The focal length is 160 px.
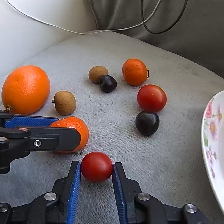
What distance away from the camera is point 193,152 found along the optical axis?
0.453 feet

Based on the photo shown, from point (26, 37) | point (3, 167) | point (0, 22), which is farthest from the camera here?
point (26, 37)

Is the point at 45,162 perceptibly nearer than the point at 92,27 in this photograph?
Yes

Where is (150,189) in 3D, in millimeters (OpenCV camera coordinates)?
(34, 64, 118)

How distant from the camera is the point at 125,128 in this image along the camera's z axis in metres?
0.167

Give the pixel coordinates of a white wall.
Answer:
[4,3]

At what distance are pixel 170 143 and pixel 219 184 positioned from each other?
0.218 feet

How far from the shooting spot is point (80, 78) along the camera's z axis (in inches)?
9.26

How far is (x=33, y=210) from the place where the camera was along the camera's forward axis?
0.190 feet

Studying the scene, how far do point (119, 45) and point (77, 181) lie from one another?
0.922ft

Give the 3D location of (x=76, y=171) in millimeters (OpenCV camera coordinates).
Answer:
(-24, 40, 101)

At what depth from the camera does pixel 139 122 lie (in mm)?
155

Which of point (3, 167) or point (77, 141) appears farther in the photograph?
point (77, 141)

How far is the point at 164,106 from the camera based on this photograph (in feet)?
0.560

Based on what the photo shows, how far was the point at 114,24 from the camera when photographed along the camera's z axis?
1.181ft

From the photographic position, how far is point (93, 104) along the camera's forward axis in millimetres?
196

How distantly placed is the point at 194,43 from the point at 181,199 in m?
0.261

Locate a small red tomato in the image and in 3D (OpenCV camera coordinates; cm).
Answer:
(97, 166), at (-1.0, 3.9, 10.9)

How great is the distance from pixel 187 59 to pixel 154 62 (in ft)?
0.232
